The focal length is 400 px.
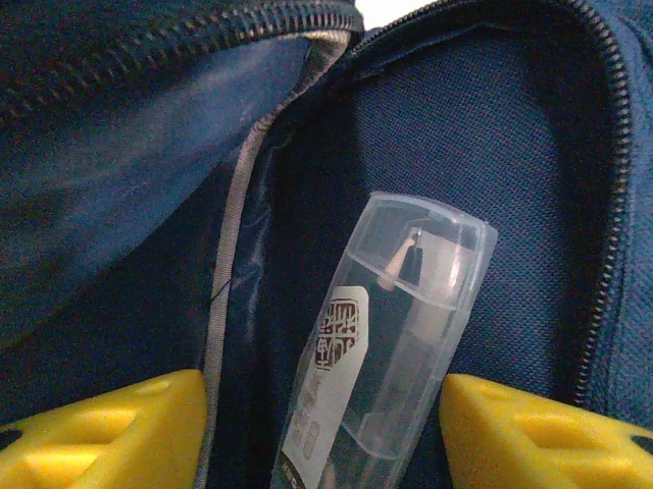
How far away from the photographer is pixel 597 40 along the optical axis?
0.080 m

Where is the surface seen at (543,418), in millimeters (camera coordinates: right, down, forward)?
(40, 31, 71)

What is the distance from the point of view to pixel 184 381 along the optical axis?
0.084 meters

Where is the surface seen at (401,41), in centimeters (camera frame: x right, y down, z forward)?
(2.3, -5.8, 11.2)

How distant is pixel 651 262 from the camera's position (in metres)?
0.079

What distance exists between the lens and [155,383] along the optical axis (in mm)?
83

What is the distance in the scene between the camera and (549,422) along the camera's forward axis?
72 mm

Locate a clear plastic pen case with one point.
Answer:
(389,336)

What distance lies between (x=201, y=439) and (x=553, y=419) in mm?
75

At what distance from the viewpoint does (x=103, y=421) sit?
0.072m

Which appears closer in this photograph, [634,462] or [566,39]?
[634,462]

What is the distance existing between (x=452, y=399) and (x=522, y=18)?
9.0cm

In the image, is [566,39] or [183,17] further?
[566,39]

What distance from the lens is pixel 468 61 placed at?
0.105 m

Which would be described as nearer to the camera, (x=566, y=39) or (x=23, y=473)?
(x=23, y=473)

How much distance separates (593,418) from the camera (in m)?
0.070

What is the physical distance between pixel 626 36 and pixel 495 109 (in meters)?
0.029

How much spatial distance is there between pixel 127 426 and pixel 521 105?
110 mm
